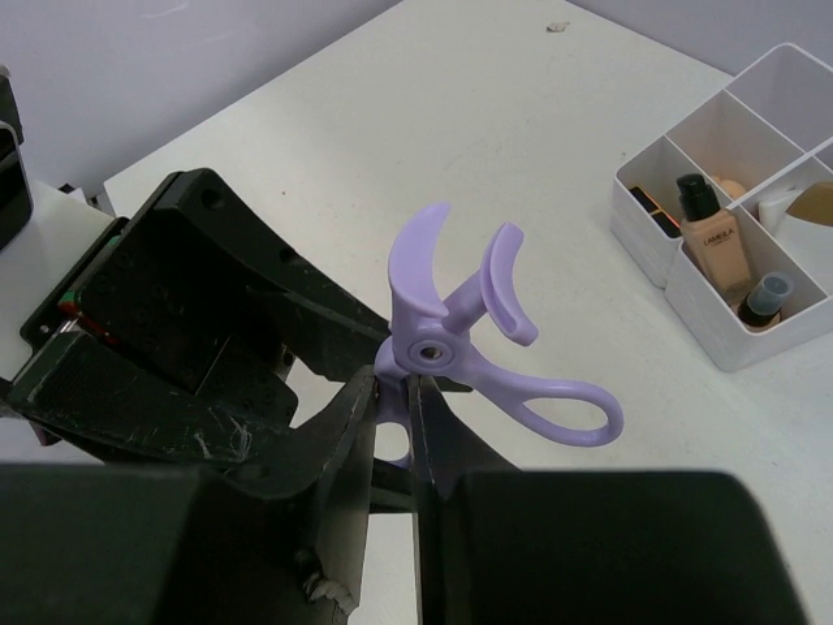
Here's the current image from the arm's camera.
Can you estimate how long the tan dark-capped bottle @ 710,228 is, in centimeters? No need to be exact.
Best guess, 10 cm.
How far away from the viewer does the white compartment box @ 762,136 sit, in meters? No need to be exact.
0.40 m or so.
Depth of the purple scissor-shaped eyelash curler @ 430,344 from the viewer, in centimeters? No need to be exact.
I'd say 12 cm.
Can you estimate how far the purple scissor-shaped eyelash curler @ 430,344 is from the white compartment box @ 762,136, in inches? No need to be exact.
My estimate is 16 in.
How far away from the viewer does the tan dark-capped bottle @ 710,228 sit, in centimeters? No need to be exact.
About 36 cm.
